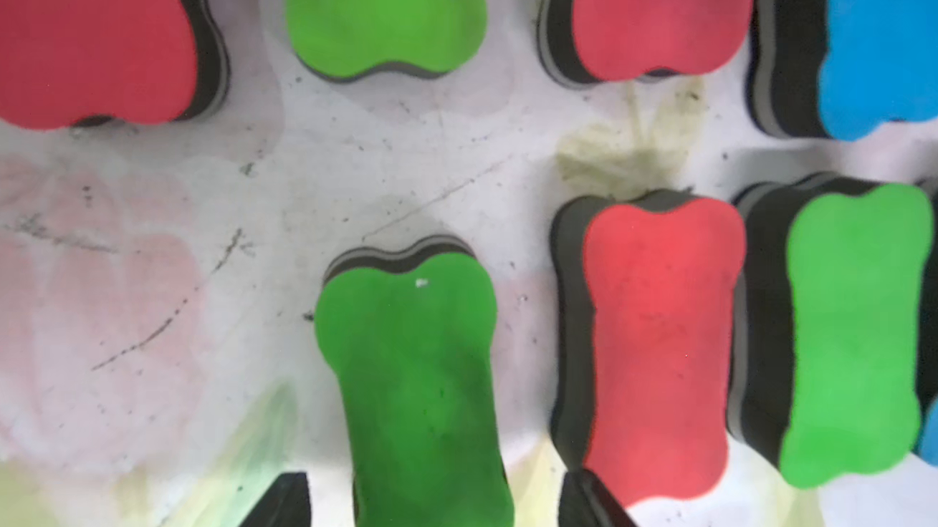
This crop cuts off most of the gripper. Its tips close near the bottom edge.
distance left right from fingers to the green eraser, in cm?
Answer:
Left by 0.3 cm.
